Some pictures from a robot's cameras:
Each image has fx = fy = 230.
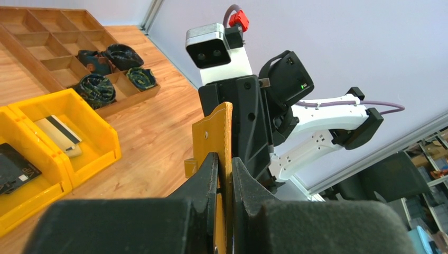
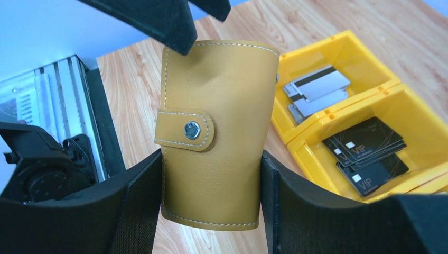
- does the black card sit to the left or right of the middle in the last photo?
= right
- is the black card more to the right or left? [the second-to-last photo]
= left
